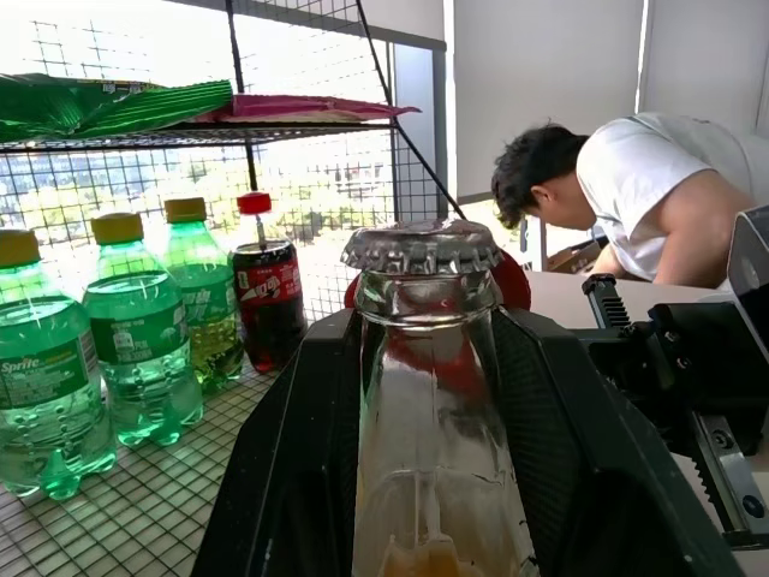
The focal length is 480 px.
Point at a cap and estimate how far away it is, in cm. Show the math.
Location: (428, 247)
Edge pixels: (343, 250), (496, 245)
Size in pixels = sqrt((496 - 343)**2 + (250 - 245)**2) = 153 px
Physical size ~ 3.0 cm
Distance = focal length * physical size / size in pixels = 480 * 3.0 / 153 = 9.4 cm
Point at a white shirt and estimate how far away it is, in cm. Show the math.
Location: (639, 156)
Edge pixels: (598, 222), (732, 133)
Size in pixels = sqrt((732 - 598)**2 + (222 - 133)**2) = 161 px
Physical size ~ 30.5 cm
Distance = focal length * physical size / size in pixels = 480 * 30.5 / 161 = 90.9 cm
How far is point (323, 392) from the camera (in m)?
0.069
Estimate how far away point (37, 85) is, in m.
0.196
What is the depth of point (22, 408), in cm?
26.1
